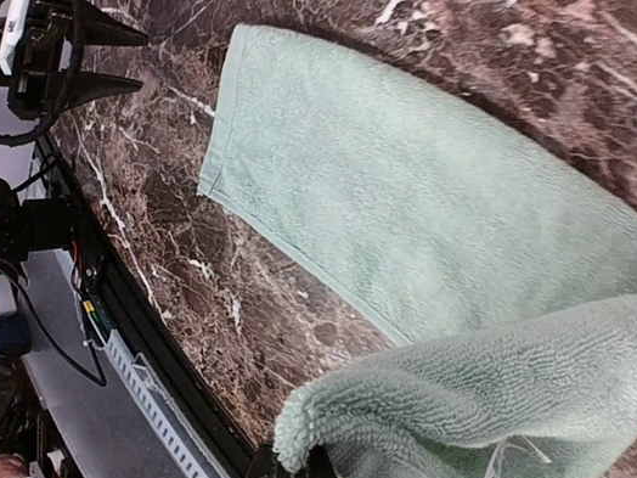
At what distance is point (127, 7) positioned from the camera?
0.36 metres

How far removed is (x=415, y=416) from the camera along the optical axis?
0.10 meters

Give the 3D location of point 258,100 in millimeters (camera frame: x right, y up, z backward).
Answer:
(-38, 90, -258)

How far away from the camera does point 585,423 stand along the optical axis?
11.6 cm

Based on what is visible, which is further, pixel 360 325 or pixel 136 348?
pixel 136 348

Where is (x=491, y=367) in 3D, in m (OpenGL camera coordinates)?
(0.049, -0.036, -0.107)

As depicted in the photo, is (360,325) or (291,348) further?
(291,348)

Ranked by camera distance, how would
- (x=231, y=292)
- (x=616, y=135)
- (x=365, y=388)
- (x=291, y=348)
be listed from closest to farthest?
(x=365, y=388)
(x=616, y=135)
(x=291, y=348)
(x=231, y=292)

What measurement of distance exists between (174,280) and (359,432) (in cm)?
27.9

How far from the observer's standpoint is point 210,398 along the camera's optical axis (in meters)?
0.33

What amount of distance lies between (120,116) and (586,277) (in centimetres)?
40.7

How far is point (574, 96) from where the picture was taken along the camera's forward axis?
160 mm

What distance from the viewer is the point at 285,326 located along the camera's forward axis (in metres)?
0.27

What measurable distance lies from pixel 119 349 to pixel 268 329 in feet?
0.76

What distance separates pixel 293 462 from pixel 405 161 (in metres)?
0.16

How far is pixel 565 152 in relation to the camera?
0.17 metres

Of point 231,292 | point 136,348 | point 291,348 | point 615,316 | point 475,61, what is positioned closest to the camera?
point 615,316

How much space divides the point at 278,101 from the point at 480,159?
0.13 meters

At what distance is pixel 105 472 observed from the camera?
0.51m

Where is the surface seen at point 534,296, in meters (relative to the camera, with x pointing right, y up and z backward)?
(0.100, -0.026, -0.175)

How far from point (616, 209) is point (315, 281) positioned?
0.17 metres

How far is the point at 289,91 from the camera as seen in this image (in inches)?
9.57

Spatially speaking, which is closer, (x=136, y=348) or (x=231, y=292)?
(x=231, y=292)
